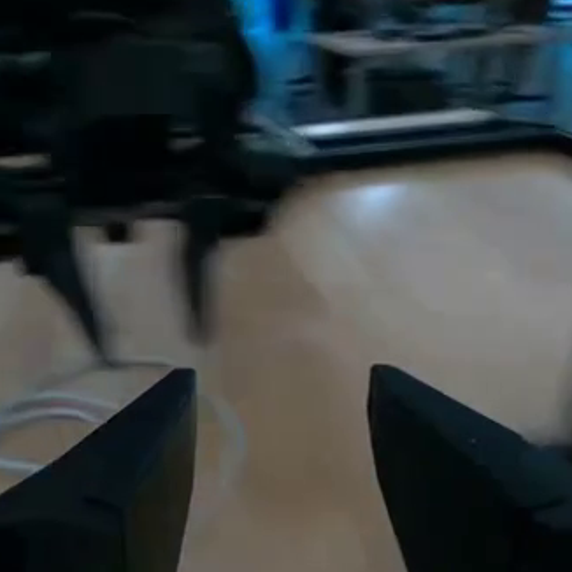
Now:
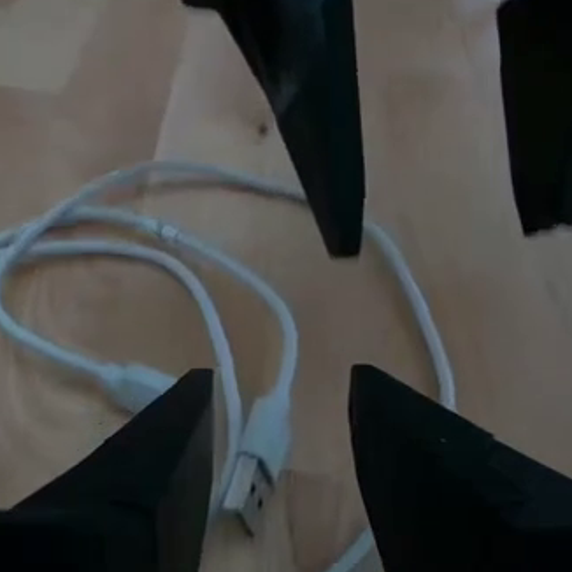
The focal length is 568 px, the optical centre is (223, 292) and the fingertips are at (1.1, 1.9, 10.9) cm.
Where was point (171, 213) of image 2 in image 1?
[76, 388]
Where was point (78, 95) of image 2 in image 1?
[6, 338]
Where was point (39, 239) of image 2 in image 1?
[5, 417]
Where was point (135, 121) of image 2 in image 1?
[45, 345]
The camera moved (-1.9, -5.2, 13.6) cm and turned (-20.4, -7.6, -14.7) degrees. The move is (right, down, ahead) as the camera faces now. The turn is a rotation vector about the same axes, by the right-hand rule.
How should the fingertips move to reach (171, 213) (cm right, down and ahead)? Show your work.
Match in image 1: (76, 388)
Lens distortion: small
With the camera's turn undone = (76, 388) rotated by (20.4, 7.6, 14.7) degrees = (159, 155)
Parallax in y = 155 - 213 = -58 px
Pixels from centre = 155 - 292 = -137 px
Depth = (focal length * move down - pixels from centre * move ahead) / parallax = (568 * (-5.2) - (-137) * 13.6) / (-58) = (-2953.6 - (-1863.2)) / (-58) = -1090.4 / (-58) = 18.8 cm
Right of the camera = (x - centre x) * depth / focal length = (171 - 223) * 18.8 / 568 = -1.7 cm
Down from the camera = (y - centre y) * depth / focal length = (213 - 292) * 18.8 / 568 = -2.6 cm
Offset = (right, down, depth) - fingertips = (-1.7, -2.6, 18.8) - (1.1, 1.9, 10.9) = (-2.8, -4.5, 7.9) cm
Between the fingers? no
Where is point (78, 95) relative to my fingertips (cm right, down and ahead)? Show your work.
Match in image 1: (6, 338)
Lens distortion: small
With the camera's turn undone = (6, 338) rotated by (20.4, 7.6, 14.7) degrees = (102, 87)
Parallax in x = 102 - 78 = 24 px
Pixels from centre = 102 - 223 = -121 px
Depth = (focal length * move right - pixels from centre * move ahead) / parallax = (568 * (-1.9) - (-121) * 13.6) / 24 = (-1079.2 - (-1645.6)) / 24 = 566.4 / 24 = 23.6 cm
Right of the camera = (x - centre x) * depth / focal length = (78 - 223) * 23.6 / 568 = -6.0 cm
Down from the camera = (y - centre y) * depth / focal length = (95 - 292) * 23.6 / 568 = -8.2 cm
Offset = (right, down, depth) - fingertips = (-6.0, -8.2, 23.6) - (1.1, 1.9, 10.9) = (-7.1, -10.1, 12.7) cm
Between the fingers? no
